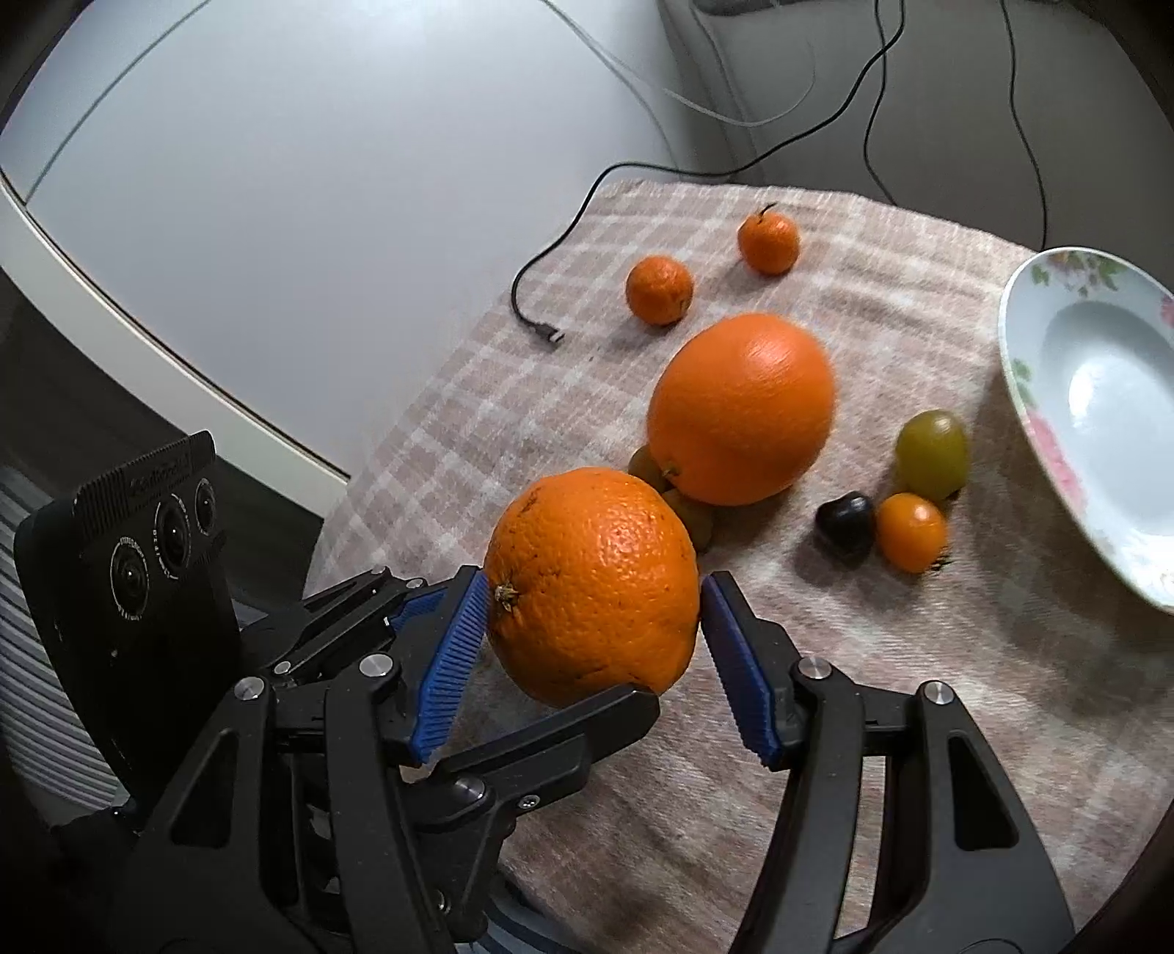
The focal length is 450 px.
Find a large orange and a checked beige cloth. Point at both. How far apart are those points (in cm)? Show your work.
Large orange: at (588, 561), depth ≈ 9.7 cm
Checked beige cloth: at (878, 306), depth ≈ 18.4 cm
Difference in the image plane ≈ 17.7 cm
Depth difference = 18.4 − 9.7 = 8.7 cm
Distance = √(difference in the image plane² + depth difference²) = √(17.7² + 8.7²) = 19.7 cm
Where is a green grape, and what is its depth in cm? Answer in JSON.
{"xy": [931, 442], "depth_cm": 12.1}
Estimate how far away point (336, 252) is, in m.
0.272
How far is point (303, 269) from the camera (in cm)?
26.1
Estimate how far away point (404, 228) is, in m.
0.299
